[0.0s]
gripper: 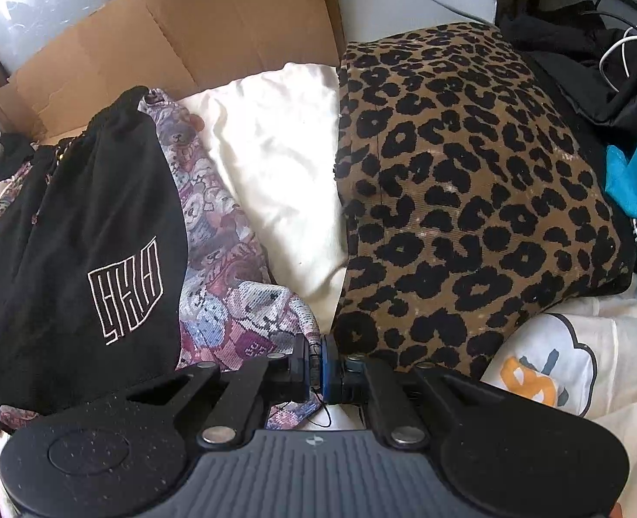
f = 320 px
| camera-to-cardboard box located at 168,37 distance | 34 centimetres |
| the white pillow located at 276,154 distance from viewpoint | 30 centimetres |
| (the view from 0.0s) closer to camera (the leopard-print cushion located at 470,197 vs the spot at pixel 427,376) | the spot at pixel 427,376 |
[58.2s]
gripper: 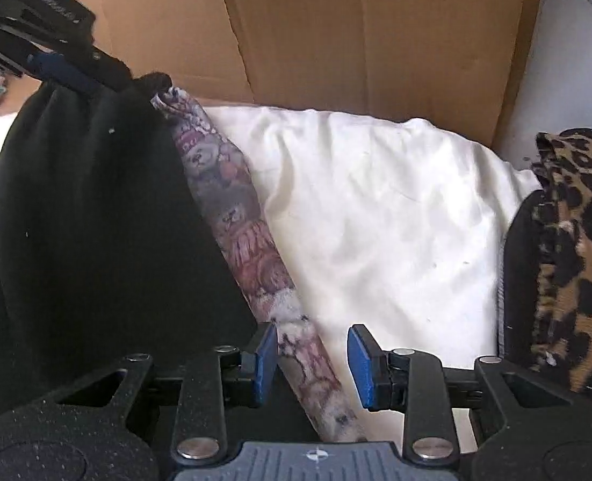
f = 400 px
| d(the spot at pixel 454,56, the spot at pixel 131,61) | 38 centimetres |
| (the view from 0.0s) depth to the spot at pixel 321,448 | 5 centimetres |
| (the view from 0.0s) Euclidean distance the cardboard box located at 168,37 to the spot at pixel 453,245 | 46 centimetres |
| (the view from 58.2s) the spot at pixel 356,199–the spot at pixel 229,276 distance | 10 centimetres |
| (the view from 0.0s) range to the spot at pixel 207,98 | 39 centimetres |
